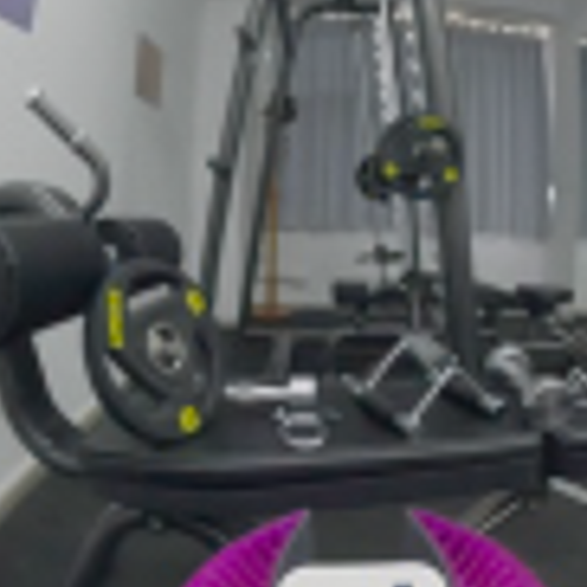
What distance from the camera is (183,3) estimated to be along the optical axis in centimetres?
311.2

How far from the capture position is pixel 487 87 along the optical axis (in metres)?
4.180

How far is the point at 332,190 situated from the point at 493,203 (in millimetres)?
1316

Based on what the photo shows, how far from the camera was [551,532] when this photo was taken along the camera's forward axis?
1.425 m

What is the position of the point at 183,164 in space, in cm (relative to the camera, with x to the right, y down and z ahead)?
(-72.1, -83.0, 355.1)

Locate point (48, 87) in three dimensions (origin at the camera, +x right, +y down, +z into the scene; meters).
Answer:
(-0.845, -0.689, 1.690)

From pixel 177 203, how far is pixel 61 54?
1764 millimetres

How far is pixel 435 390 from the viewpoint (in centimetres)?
77.9

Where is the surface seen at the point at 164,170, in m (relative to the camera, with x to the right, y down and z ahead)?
(-0.754, -0.702, 3.153)

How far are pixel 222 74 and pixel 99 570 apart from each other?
11.326 ft

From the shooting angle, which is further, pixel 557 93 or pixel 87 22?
pixel 557 93

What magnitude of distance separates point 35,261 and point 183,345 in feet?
0.966

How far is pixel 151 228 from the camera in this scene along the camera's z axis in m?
0.982

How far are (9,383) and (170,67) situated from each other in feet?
8.727

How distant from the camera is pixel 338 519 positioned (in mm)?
1582

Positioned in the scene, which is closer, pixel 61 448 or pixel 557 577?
pixel 61 448

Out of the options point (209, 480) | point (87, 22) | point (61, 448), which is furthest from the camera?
point (87, 22)

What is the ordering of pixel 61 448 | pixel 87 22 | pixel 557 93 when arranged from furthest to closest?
1. pixel 557 93
2. pixel 87 22
3. pixel 61 448

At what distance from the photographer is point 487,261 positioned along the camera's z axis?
441.3cm

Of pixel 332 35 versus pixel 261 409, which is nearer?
pixel 261 409

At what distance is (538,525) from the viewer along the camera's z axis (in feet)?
4.826

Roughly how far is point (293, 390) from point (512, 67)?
4249 millimetres

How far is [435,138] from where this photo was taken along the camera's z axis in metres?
1.895
